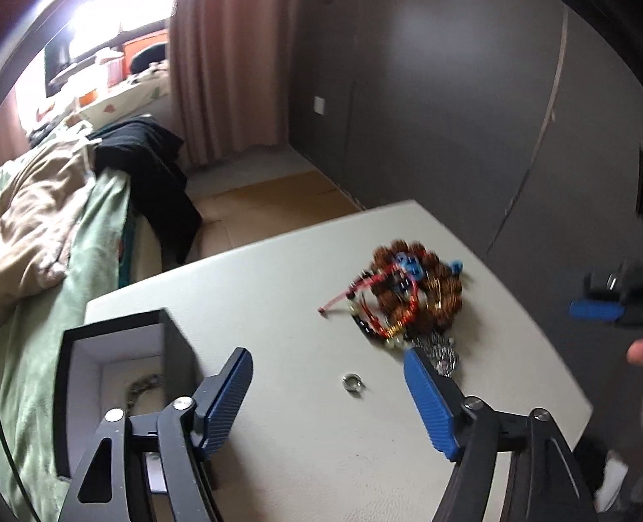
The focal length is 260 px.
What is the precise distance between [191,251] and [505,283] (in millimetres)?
1031

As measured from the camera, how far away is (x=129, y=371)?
0.506 ft

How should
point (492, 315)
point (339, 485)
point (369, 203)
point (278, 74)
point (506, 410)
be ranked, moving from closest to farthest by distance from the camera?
1. point (339, 485)
2. point (506, 410)
3. point (492, 315)
4. point (369, 203)
5. point (278, 74)

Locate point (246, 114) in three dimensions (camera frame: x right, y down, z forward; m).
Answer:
(-0.431, -0.852, 1.278)

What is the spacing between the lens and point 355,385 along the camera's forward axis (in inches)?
6.71

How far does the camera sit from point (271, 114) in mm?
1322

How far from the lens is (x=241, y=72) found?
107.8 cm

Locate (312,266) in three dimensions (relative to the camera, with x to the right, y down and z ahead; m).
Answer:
(-0.008, 0.005, 0.251)

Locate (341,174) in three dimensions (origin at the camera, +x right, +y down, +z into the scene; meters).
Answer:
(0.089, -0.405, 1.162)

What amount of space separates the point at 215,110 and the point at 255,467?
4.966ft

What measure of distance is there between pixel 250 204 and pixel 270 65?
0.819m

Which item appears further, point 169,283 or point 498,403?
point 169,283

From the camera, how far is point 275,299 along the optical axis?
22.3 centimetres

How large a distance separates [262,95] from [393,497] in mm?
1602

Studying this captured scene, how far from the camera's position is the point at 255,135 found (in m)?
1.396

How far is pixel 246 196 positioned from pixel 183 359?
1100mm

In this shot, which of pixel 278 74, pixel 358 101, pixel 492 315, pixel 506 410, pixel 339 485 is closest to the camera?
pixel 339 485

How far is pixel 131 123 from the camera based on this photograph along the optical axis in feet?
2.341

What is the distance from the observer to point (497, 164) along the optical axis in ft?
1.572

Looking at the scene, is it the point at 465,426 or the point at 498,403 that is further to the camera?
the point at 498,403

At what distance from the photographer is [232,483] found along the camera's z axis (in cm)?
11.3

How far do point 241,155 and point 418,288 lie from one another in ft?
5.150

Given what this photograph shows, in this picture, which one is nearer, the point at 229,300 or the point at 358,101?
the point at 229,300
